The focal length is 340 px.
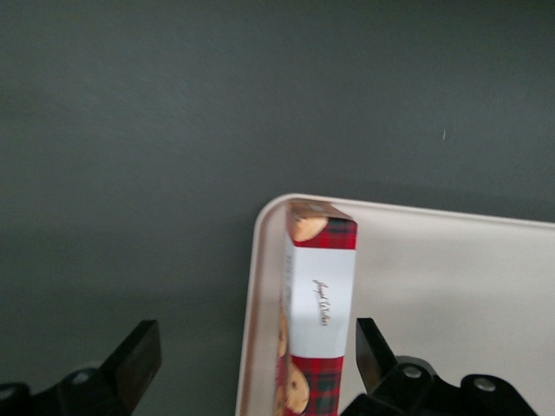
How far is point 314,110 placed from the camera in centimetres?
25.0

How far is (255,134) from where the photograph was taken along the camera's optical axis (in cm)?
24.9

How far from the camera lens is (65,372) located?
0.264m

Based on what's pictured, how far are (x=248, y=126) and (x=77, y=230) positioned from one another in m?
0.151

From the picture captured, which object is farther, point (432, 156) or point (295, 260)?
point (432, 156)

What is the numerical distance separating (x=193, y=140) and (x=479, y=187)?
0.738ft

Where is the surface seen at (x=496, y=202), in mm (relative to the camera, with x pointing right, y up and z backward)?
(174, 8, -269)

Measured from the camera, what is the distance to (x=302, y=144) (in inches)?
9.93

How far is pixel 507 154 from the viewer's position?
0.863 feet

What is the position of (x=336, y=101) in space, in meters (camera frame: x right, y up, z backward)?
(0.042, 0.083, -0.250)

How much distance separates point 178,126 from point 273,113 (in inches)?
2.77

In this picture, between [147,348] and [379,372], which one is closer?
[379,372]

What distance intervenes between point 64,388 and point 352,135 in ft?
0.734

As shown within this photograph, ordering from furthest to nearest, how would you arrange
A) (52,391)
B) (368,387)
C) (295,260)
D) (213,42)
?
(213,42) > (295,260) > (368,387) > (52,391)

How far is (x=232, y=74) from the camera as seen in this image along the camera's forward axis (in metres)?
0.243

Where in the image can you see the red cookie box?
(318,322)

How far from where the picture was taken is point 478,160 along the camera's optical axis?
26.2 cm

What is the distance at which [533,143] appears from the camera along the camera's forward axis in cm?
26.3
